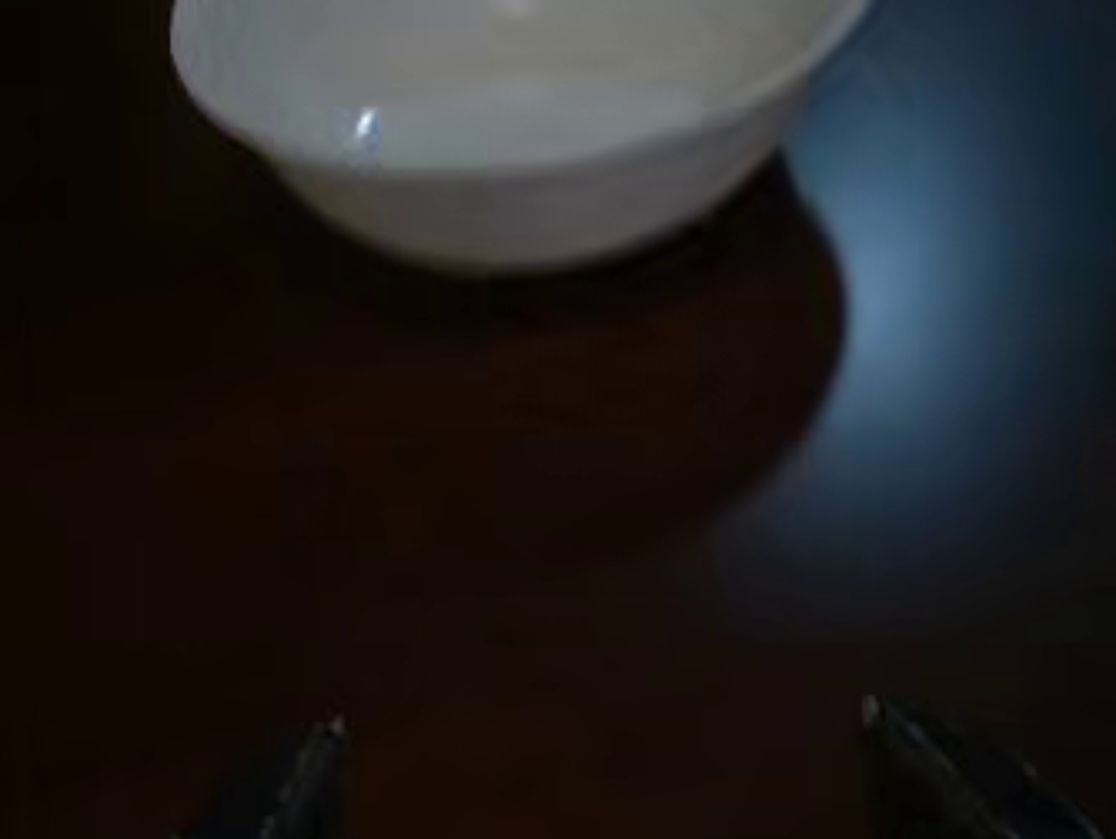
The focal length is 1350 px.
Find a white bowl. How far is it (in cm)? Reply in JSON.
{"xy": [542, 15], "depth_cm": 34.1}
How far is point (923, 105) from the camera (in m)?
0.313
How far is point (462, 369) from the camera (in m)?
0.286
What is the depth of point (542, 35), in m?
0.340
